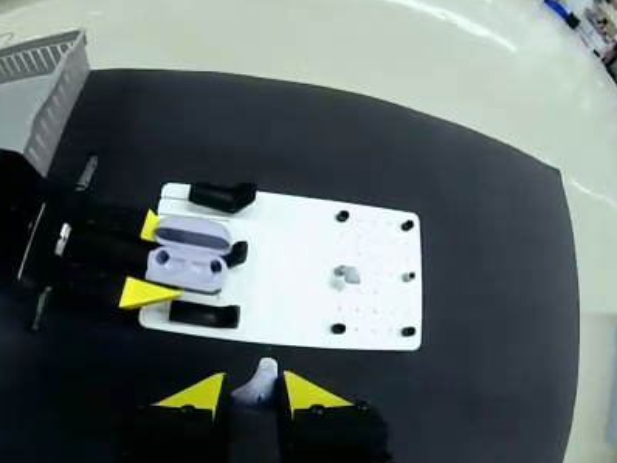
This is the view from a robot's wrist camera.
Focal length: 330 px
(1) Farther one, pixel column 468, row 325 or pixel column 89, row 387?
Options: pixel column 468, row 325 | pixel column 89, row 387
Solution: pixel column 468, row 325
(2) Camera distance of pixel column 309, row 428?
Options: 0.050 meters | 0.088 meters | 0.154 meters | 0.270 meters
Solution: 0.088 meters
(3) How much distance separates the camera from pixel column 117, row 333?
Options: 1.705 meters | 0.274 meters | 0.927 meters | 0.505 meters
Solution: 0.274 meters
